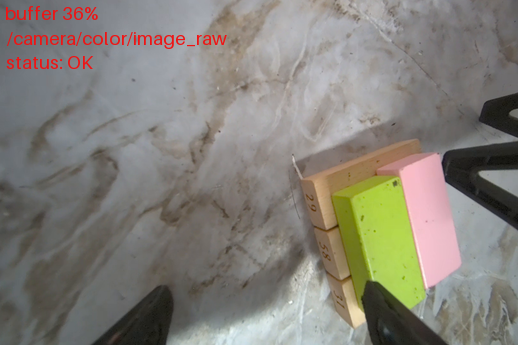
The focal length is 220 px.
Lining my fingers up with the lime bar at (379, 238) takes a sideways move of 5.3 cm to the right.
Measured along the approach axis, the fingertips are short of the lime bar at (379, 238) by 1.5 cm.
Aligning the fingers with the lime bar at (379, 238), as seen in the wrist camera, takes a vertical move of 1.8 cm up.
